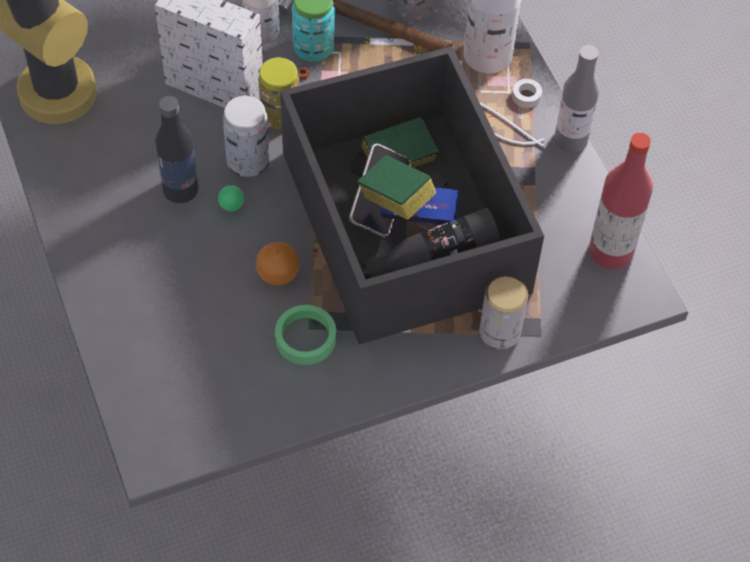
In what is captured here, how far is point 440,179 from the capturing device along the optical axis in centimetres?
272.1

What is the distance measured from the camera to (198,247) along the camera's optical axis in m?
2.651

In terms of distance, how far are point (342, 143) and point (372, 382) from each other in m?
0.468

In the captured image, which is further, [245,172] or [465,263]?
[245,172]

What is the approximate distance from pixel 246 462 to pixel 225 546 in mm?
730

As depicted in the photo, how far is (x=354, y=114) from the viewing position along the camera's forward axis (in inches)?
106.89

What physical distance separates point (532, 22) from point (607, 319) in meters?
1.445

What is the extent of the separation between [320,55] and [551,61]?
109.1 cm

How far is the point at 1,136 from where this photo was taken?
3649 mm

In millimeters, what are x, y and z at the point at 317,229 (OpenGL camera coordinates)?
(-95, 84, -2636)

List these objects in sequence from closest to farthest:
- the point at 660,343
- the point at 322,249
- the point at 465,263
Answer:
the point at 465,263
the point at 322,249
the point at 660,343

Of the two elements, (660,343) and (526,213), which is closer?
(526,213)

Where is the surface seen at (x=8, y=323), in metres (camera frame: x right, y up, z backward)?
(-0.772, -0.090, -3.388)

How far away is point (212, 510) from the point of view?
10.404 ft

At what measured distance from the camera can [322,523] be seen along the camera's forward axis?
3163 millimetres

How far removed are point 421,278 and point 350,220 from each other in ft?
0.742

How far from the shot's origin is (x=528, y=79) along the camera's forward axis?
2.831 m

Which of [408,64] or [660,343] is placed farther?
[660,343]

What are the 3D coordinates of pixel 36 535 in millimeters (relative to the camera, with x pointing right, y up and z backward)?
(-662, -497, -3136)

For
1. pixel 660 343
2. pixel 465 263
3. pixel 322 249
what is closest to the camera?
pixel 465 263

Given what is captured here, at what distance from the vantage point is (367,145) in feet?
8.872

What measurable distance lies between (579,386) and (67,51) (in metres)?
1.300

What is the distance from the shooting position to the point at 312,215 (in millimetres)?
2643
